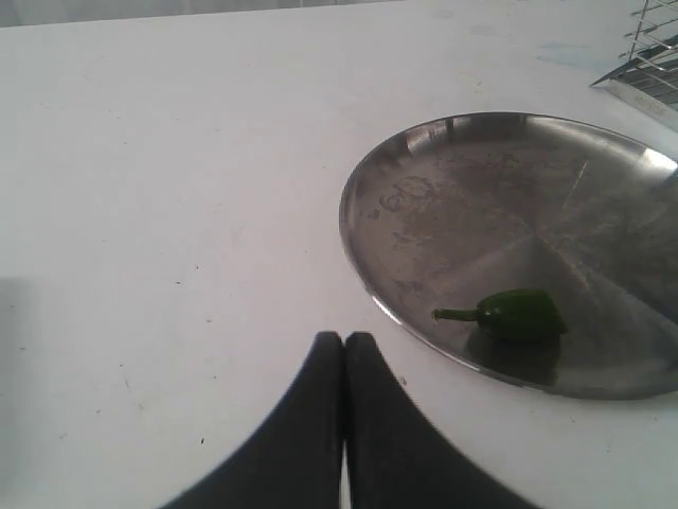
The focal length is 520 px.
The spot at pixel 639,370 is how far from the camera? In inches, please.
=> Looks like 10.4 inches.
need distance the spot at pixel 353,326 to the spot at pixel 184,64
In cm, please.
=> It's about 39.5 centimeters.
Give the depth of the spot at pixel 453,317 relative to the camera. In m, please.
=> Looks like 0.288 meters.
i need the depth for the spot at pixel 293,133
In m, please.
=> Estimated at 0.441 meters.
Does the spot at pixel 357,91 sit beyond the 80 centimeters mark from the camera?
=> No
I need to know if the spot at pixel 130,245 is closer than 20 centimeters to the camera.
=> No
